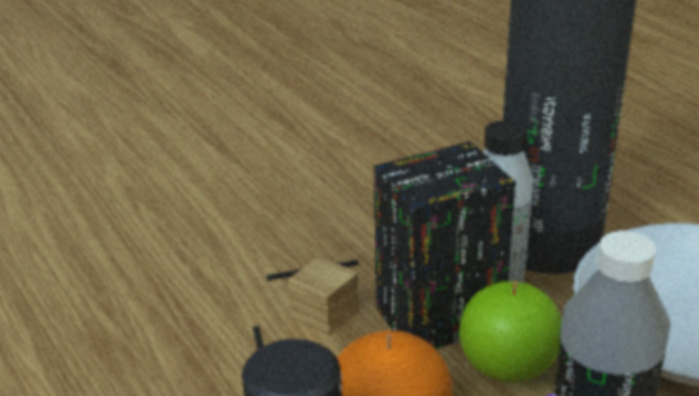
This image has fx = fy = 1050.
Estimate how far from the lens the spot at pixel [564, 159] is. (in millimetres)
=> Looks like 778 millimetres.
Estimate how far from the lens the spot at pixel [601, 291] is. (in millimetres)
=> Looks like 581 millimetres.
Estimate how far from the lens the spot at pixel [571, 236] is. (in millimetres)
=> Looks like 816 millimetres.
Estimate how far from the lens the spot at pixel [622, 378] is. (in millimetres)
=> Looks like 588 millimetres.
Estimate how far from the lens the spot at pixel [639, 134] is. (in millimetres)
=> Looks like 1021 millimetres.
